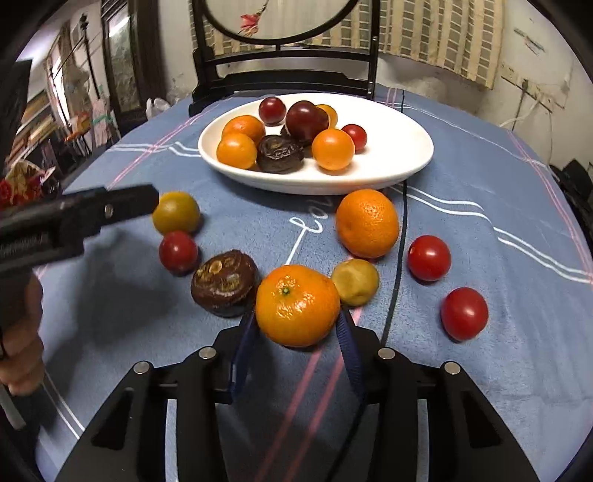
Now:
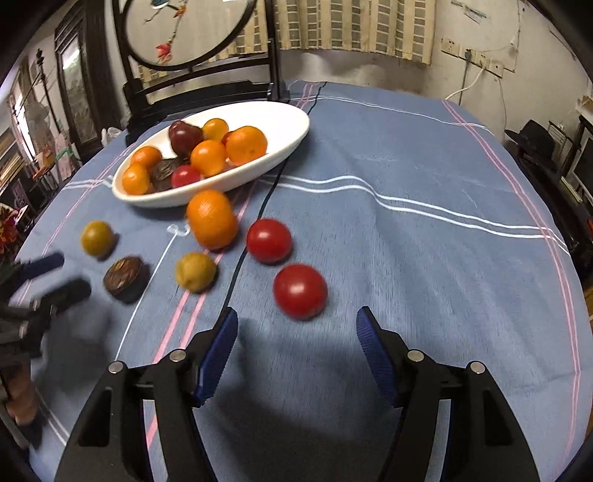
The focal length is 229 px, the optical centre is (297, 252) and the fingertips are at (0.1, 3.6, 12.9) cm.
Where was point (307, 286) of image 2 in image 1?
[477, 311]
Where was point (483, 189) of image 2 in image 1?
[551, 231]
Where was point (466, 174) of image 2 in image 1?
[539, 215]
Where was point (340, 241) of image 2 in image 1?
[476, 267]
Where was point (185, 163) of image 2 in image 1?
[302, 146]
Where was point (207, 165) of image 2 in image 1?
[336, 157]
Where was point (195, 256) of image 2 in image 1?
[363, 265]
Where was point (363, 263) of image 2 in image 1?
[498, 290]
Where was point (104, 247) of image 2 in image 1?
[185, 230]
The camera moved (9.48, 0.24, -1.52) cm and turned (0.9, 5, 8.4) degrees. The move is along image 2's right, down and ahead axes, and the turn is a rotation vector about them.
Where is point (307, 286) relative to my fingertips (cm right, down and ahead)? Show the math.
Same point in image 1: (477, 311)
Lens distortion: too large to triangulate
Estimated depth ≈ 12.0 cm
Right of the camera = (x - centre x) * depth / focal length = (307 - 297) * 12.0 / 229 = 0.5 cm
Down from the camera = (y - centre y) * depth / focal length = (286 - 252) * 12.0 / 229 = 1.8 cm
Offset = (right, down, depth) - fingertips = (0.5, 1.8, 12.0) - (0.1, 3.6, 12.9) = (0.4, -1.8, -0.9) cm
Between the fingers? no
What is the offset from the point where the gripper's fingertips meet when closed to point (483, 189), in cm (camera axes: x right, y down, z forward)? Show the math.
Same point in image 1: (551, 231)
Lens distortion: too large to triangulate
Estimated depth ≈ 20.0 cm
Right of the camera ≈ 22.4 cm
Down from the camera ≈ -7.6 cm
Offset = (right, down, depth) - fingertips = (22.4, -7.6, 20.0) - (0.1, 3.6, 12.9) = (22.3, -11.2, 7.1) cm
Between the fingers? no
